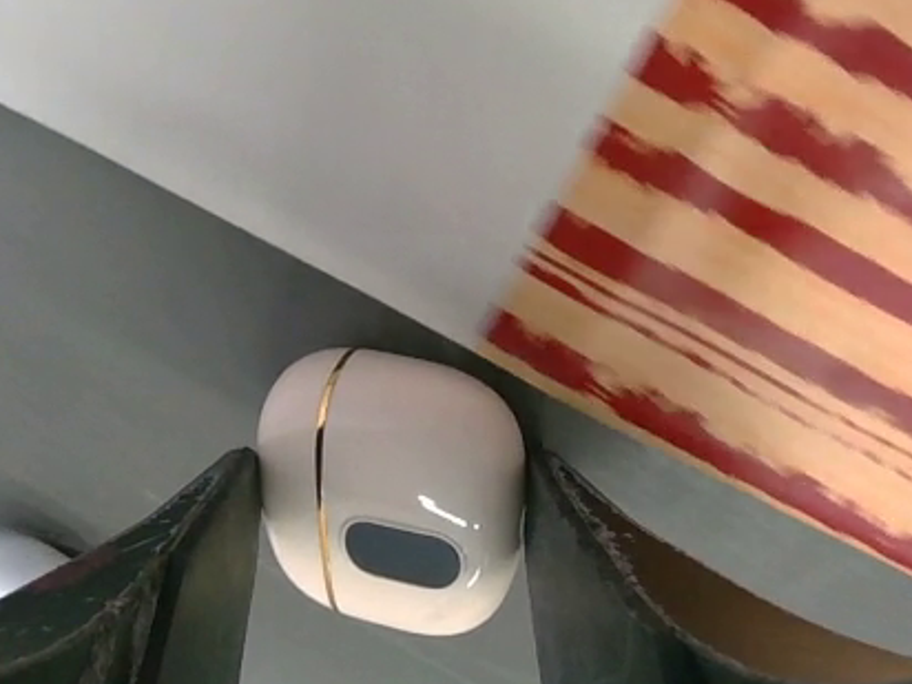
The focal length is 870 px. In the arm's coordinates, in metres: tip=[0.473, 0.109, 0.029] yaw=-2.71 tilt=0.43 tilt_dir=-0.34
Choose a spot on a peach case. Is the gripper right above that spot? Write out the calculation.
Peach case: pixel (395, 530)
Going straight down, the gripper lands at: (394, 465)
Offset right in the picture: about 0.005 m
Offset up in the picture: about -0.002 m
Picture right, in the arm's axes = (cos(yaw), sin(yaw)) = (cos(-2.71), sin(-2.71)) = (-0.908, -0.418)
Picture up, in the arm's axes = (-sin(yaw), cos(yaw)) = (0.418, -0.908)
Move = offset right * picture right + offset up * picture up = 0.005 * (-0.908, -0.418) + (-0.002) * (0.418, -0.908) = (-0.005, 0.000) m
New position = tip + move = (0.473, 0.109) + (-0.005, 0.000) = (0.468, 0.109) m
Distance to move = sqrt((-0.005)^2 + 0.000^2) = 0.005 m
Lined up (within 0.02 m)? 0.005 < 0.02, so yes
